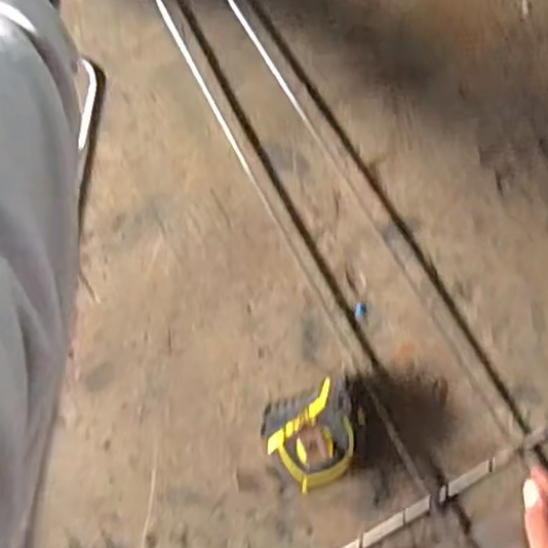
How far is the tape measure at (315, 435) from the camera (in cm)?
51.6
